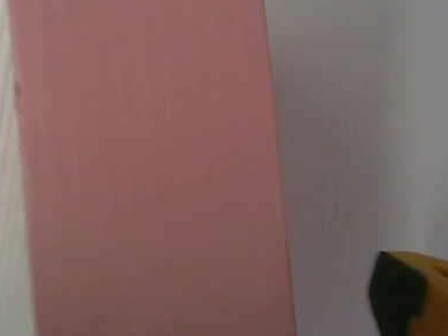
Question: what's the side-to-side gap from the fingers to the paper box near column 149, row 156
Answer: left: 0.2 centimetres

